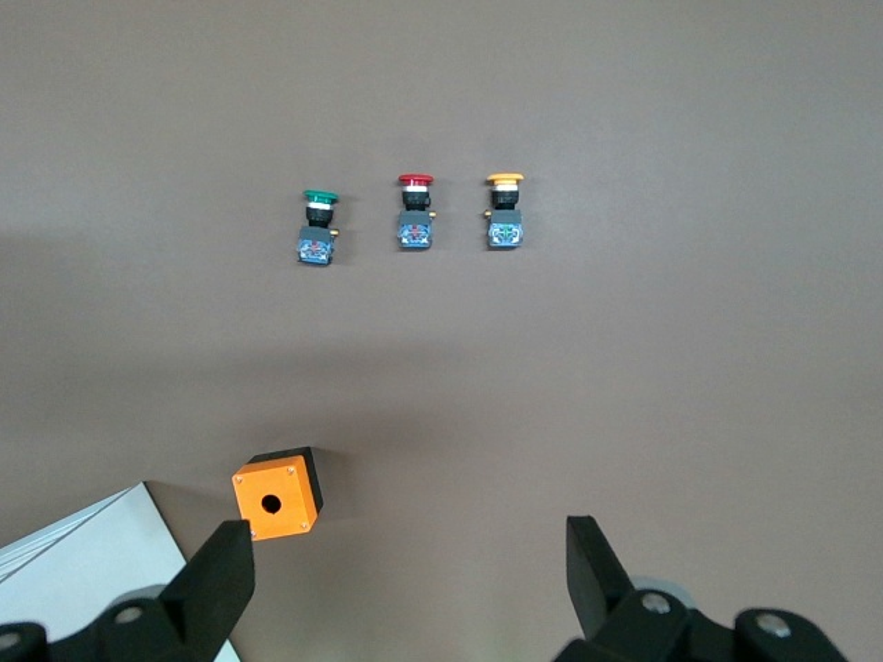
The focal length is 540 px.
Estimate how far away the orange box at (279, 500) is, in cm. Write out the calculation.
True span ≈ 9.1 cm
Endpoints: (269, 454), (286, 533)
Apparent span = √((286 - 269)² + (533 - 454)²) = 81 px
Distance = focal length × true span / apparent span = 540 × 9.1 / 81 = 60.7 cm
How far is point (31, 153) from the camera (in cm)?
59.6
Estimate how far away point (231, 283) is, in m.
0.613
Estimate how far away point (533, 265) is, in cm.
60.5
